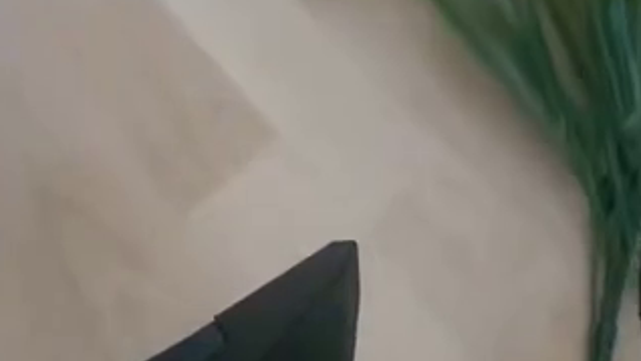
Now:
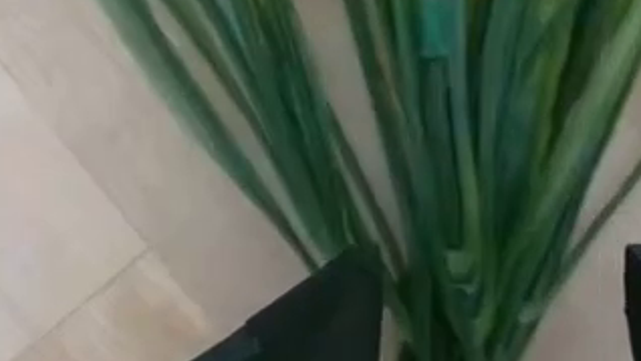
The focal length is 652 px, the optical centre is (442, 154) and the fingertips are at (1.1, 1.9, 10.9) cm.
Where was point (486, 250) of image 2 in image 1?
out of view
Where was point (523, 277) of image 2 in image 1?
out of view
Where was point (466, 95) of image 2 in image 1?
[631, 47]
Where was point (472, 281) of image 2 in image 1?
[640, 130]
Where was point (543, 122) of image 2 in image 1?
out of view
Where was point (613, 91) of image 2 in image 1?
out of view
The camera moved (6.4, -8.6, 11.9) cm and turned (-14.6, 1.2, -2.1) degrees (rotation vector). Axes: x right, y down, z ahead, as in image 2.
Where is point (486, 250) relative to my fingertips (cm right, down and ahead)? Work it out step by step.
Same point in image 1: out of view, so can't triangulate
Estimated depth ~ 11.8 cm
Right of the camera = (x - centre x) * depth / focal length = (486 - 442) * 11.8 / 652 = 0.8 cm
Down from the camera = (y - centre y) * depth / focal length = (250 - 154) * 11.8 / 652 = 1.7 cm
From the fingertips = (right, down, depth) - fingertips = (0.8, 1.7, 11.8) - (1.1, 1.9, 10.9) = (-0.3, -0.2, 0.9) cm
Is that point where the fingertips would close? maybe
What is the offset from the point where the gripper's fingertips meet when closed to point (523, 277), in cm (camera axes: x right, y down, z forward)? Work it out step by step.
Same point in image 1: out of view, so can't triangulate
Estimated depth ~ 12.2 cm
Right of the camera = (x - centre x) * depth / focal length = (523 - 442) * 12.2 / 652 = 1.5 cm
Down from the camera = (y - centre y) * depth / focal length = (277 - 154) * 12.2 / 652 = 2.3 cm
From the fingertips = (right, down, depth) - fingertips = (1.5, 2.3, 12.2) - (1.1, 1.9, 10.9) = (0.4, 0.4, 1.3) cm
Is that point where the fingertips would close? maybe
